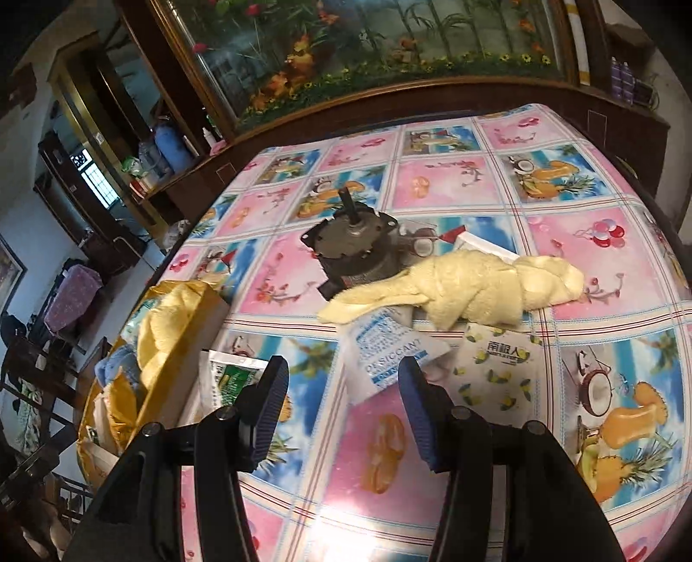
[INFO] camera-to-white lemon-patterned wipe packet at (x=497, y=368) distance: 131 millimetres
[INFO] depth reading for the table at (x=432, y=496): 117 millimetres
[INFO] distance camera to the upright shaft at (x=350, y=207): 185 millimetres
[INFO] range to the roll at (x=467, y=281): 146 millimetres
